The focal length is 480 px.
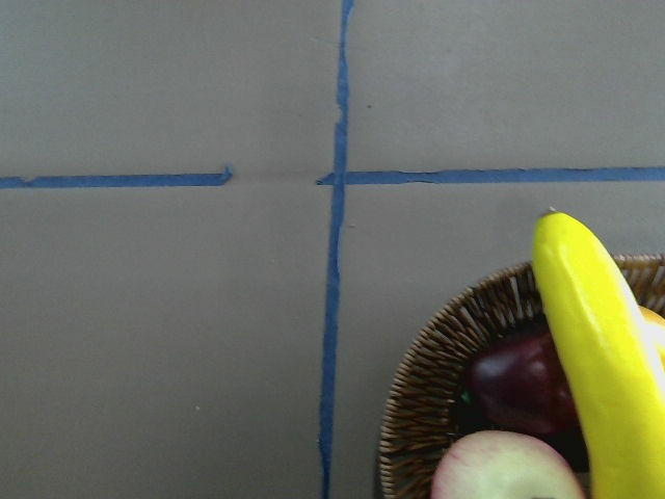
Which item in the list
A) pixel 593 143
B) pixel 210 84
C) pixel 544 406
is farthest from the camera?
pixel 210 84

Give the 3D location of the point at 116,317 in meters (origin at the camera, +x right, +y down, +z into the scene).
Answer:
(-0.168, 0.054, 0.373)

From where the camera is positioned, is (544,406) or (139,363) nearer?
(544,406)

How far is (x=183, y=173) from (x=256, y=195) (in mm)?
65

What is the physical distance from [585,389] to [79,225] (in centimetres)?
37.6

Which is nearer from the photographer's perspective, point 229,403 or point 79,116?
point 229,403

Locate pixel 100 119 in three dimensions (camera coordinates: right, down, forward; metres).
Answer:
(-0.198, -0.109, 0.407)

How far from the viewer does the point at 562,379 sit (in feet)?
0.84

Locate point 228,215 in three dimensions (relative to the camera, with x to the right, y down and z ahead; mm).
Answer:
(-82, -25, 374)

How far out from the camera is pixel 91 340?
37.3 cm

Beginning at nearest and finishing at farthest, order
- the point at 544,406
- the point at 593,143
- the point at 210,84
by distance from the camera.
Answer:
the point at 544,406 < the point at 593,143 < the point at 210,84

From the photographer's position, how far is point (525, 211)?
0.34m

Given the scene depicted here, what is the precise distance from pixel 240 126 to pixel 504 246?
22.3 centimetres

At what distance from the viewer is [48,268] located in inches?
15.32

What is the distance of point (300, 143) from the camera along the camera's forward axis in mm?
375

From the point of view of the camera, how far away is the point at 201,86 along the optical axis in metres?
0.40

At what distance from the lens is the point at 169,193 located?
385mm

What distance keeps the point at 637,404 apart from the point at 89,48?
476mm

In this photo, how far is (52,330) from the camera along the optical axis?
0.38m

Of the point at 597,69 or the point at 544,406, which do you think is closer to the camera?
the point at 544,406

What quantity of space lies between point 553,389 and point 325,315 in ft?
0.51

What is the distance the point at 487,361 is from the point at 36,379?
337 millimetres

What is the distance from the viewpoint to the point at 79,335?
0.38 metres
